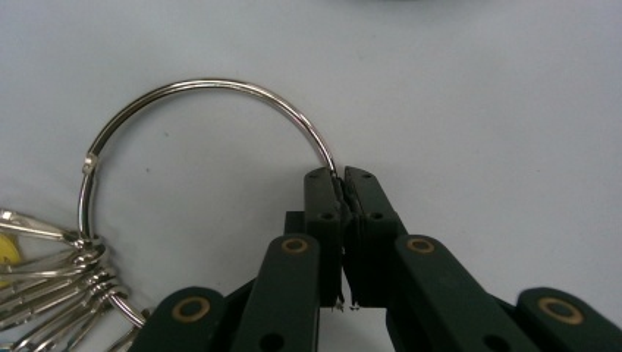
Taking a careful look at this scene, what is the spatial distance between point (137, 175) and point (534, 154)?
14.0 cm

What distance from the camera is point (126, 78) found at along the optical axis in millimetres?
103

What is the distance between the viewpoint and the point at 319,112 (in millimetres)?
108

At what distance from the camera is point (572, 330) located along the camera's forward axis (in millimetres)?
50

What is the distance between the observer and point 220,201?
0.362 feet

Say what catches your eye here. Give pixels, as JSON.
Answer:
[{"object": "large key ring", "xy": [198, 87]}]

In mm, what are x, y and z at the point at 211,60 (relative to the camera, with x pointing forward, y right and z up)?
(104, -32, 38)

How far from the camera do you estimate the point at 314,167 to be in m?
0.111

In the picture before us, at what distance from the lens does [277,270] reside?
63 mm

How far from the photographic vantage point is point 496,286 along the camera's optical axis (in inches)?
4.75

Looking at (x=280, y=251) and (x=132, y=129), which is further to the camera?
(x=132, y=129)

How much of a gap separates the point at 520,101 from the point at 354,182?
0.073 m

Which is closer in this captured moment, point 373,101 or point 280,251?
point 280,251

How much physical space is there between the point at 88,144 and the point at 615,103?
184 mm

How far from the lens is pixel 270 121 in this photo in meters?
0.108

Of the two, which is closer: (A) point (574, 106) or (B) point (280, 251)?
(B) point (280, 251)

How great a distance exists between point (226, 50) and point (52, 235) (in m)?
0.084

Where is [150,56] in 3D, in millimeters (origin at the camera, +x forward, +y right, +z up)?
(103, -52, 39)
